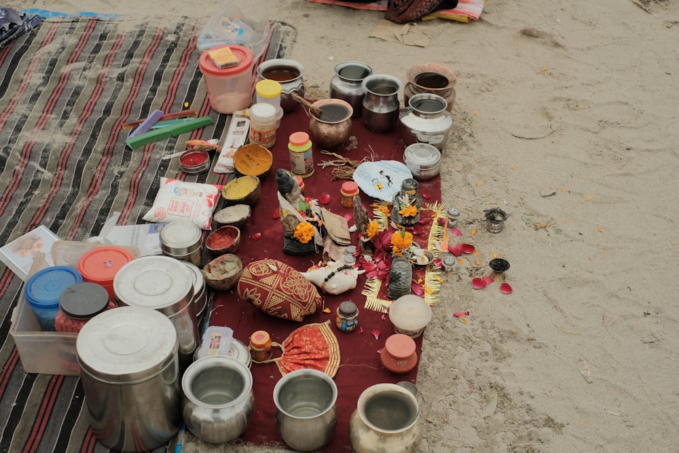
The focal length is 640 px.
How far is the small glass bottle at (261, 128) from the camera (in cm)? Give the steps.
Edges: (265, 103), (265, 147)
Actual size ≈ 32.5 cm
Size in the image = 147 - 103 = 44 px
Distance = focal length · actual size / size in the image = 640 · 32.5 / 44 = 472.7 cm
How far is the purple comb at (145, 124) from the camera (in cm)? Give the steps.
Edges: (157, 109), (128, 139)
Actual size ≈ 31.8 cm
Size in the image = √((157 - 128)² + (139 - 109)²) = 42 px
Distance = focal length · actual size / size in the image = 640 · 31.8 / 42 = 484.6 cm
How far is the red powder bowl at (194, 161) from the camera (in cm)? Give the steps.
Edges: (178, 161), (210, 161)
Actual size ≈ 23.0 cm
Size in the image = 210 - 178 = 32 px
Distance = focal length · actual size / size in the image = 640 · 23.0 / 32 = 460.0 cm
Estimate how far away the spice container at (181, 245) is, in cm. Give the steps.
Edges: (183, 220), (183, 260)
Actual size ≈ 23.9 cm
Size in the image = 260 - 220 = 40 px
Distance = focal length · actual size / size in the image = 640 · 23.9 / 40 = 382.4 cm
